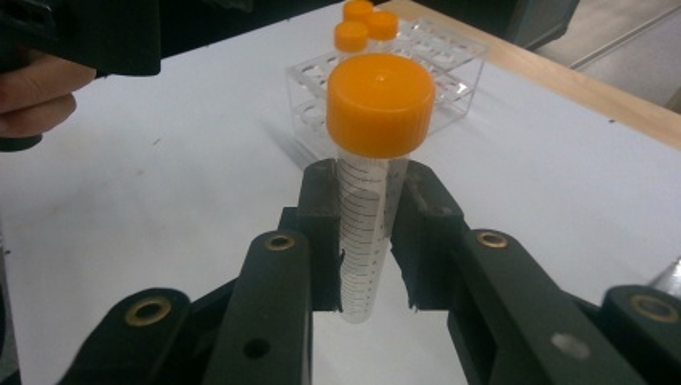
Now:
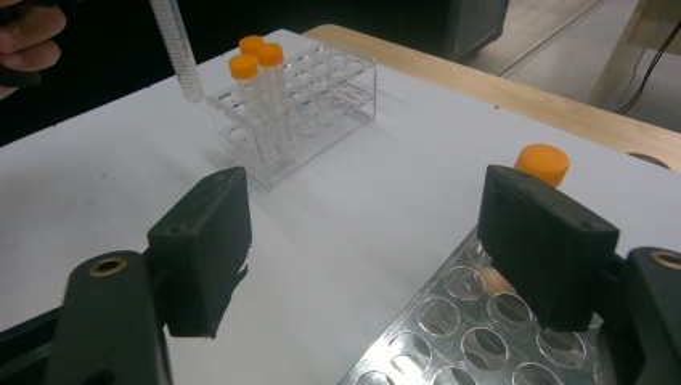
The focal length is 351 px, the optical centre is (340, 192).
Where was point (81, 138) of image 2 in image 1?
[132, 95]
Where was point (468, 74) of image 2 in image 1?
[567, 76]
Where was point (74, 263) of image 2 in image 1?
[121, 242]
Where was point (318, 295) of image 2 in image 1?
[405, 328]
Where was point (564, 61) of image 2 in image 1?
[630, 70]
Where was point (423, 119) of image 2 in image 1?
[523, 124]
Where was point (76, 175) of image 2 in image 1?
[126, 137]
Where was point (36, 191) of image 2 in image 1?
[82, 149]
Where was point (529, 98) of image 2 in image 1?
[643, 114]
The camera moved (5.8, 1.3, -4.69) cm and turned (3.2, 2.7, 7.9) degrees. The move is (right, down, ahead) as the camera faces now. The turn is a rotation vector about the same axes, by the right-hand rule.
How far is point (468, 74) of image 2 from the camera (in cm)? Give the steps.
In image 1: (567, 76)
Lens distortion: small
With the camera's turn undone = (567, 76) rotated by (-3.2, -2.7, -7.9) degrees = (525, 73)
Disparity in x = 525 - 468 = 57 px
Pixels from centre = 525 - 340 = 185 px
Depth = (focal length · move right - pixels from centre · move ahead) / disparity = (351 · 5.8 - 185 · (-4.69)) / 57 = (2035.8 - (-867.65)) / 57 = 2903.45 / 57 = 50.9 cm
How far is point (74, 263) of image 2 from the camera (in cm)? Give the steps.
In image 1: (121, 242)
Lens distortion: small
With the camera's turn undone = (121, 242) rotated by (-3.2, -2.7, -7.9) degrees = (105, 296)
Disparity in y = 296 - 263 = 33 px
Pixels from centre = 296 - 192 = 104 px
Depth = (focal length · move down - pixels from centre · move ahead) / disparity = (351 · 1.3 - 104 · (-4.69)) / 33 = (456.3 - (-487.76)) / 33 = 944.06 / 33 = 28.6 cm
